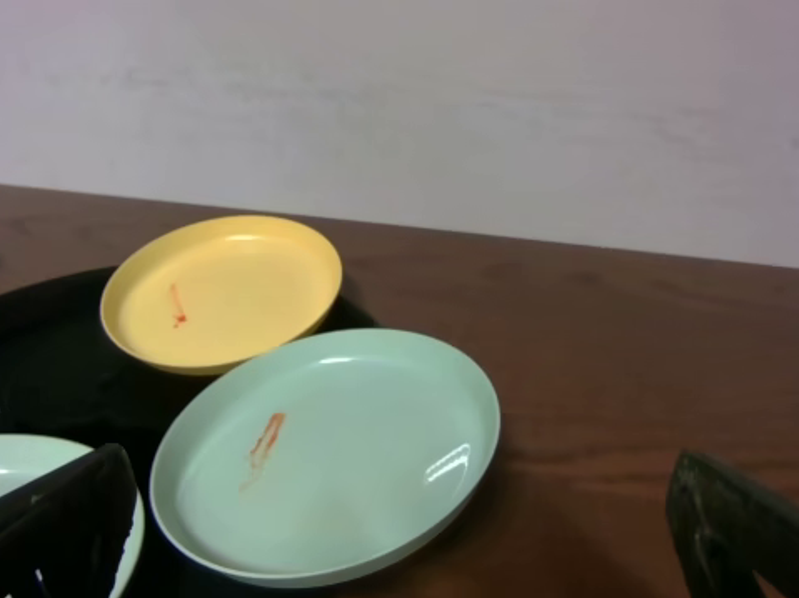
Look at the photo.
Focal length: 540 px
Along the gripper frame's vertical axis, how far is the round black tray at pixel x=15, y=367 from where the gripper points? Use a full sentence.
The up/down move of the end effector in its own frame that lines it up with the round black tray at pixel x=15, y=367 is 129 mm down.
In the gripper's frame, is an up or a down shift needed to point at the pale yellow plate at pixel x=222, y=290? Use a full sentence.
For pointing at the pale yellow plate at pixel x=222, y=290, the required vertical shift in gripper coordinates is down.
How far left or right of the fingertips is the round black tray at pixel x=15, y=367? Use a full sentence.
Centering the tool tip on the round black tray at pixel x=15, y=367 calls for a sideways translation of 266 mm to the left.
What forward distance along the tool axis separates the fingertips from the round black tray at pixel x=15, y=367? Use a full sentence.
The approach-axis offset between the TCP and the round black tray at pixel x=15, y=367 is 247 mm.
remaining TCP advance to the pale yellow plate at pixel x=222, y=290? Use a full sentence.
Moving straight along its axis, the tool tip reaches the level of the pale yellow plate at pixel x=222, y=290 after 340 mm.
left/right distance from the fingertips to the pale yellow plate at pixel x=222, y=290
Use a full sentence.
The left-right offset of the pale yellow plate at pixel x=222, y=290 with respect to the end effector is 145 mm to the left.
